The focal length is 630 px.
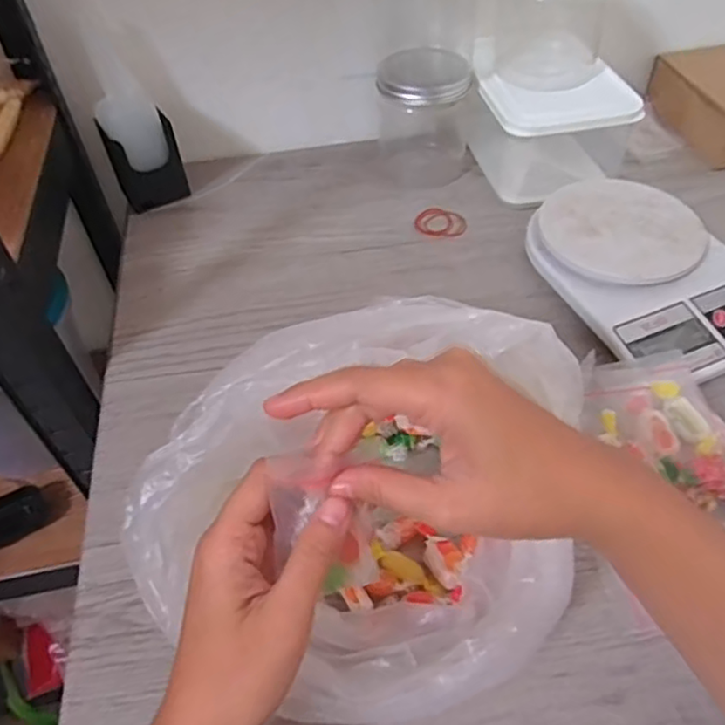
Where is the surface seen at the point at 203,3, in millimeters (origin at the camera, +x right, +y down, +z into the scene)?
(-154, -350, 602)

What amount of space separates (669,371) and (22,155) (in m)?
0.525

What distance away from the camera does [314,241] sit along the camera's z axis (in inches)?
22.79

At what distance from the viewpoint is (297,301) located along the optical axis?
0.525 meters

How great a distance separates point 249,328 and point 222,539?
0.896 ft

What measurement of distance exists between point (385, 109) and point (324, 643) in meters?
0.475

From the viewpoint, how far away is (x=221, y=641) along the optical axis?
24.2 centimetres

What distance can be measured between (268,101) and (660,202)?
0.410m

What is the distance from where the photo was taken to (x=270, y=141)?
0.691m

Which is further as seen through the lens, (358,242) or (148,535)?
(358,242)

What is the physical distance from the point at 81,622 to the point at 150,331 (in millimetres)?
228

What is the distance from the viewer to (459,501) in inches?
9.14

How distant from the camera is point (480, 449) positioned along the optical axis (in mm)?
227

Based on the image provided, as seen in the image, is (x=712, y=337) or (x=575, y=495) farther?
(x=712, y=337)

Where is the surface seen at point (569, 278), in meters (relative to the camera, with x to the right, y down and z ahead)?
(0.165, -0.067, 0.495)

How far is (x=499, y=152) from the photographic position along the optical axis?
0.635 metres

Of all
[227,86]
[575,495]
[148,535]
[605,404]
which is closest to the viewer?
[575,495]

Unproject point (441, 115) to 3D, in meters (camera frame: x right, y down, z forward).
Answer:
(0.084, -0.263, 0.659)

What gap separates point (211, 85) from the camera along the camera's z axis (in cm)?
64.7

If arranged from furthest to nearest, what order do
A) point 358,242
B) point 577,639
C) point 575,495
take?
point 358,242, point 577,639, point 575,495

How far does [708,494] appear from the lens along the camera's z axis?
0.372 m

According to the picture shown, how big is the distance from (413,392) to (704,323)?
34.1 cm

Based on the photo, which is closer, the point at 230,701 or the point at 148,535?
the point at 230,701
